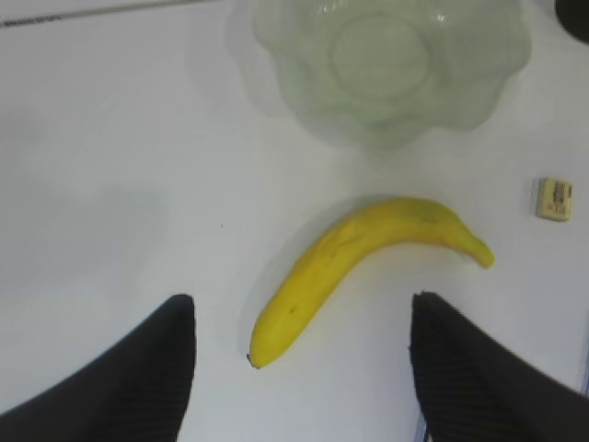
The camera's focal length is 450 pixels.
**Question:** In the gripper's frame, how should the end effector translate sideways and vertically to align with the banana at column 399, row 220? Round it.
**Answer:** right by 3 inches, down by 2 inches

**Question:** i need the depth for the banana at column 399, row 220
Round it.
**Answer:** 13 inches

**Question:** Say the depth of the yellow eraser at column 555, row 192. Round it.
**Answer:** 14 inches

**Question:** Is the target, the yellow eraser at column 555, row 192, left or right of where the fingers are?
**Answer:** right

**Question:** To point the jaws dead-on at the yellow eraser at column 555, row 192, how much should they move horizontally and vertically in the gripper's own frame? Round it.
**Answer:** right by 8 inches, down by 2 inches

